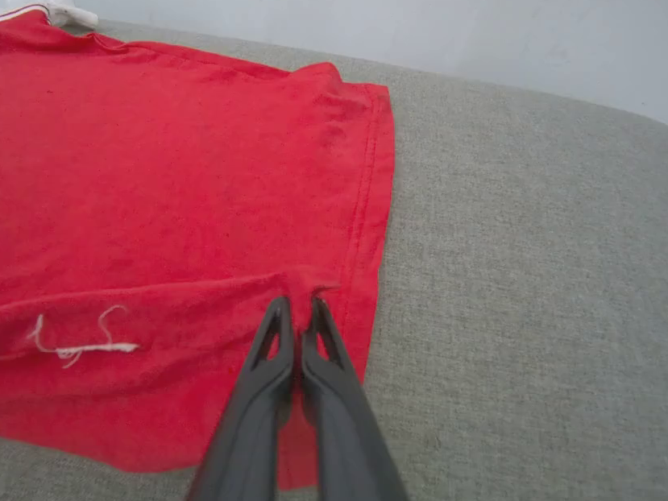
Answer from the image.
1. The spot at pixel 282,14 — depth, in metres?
~0.457 m
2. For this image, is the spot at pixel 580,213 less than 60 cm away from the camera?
Yes
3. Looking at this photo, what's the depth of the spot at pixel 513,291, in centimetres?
~20.3 cm
